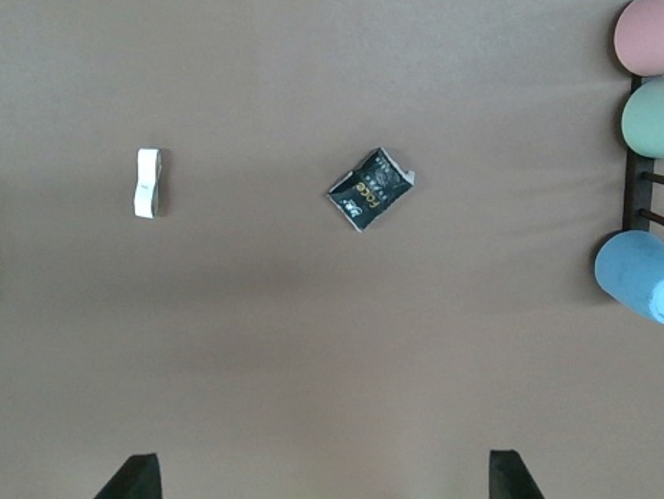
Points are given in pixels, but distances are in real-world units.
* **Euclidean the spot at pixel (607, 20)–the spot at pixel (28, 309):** 70.0 cm
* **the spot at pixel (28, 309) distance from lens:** 65.6 cm
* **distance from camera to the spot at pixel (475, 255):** 61.2 cm
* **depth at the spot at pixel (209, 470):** 70.1 cm
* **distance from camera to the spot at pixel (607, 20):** 53.8 cm
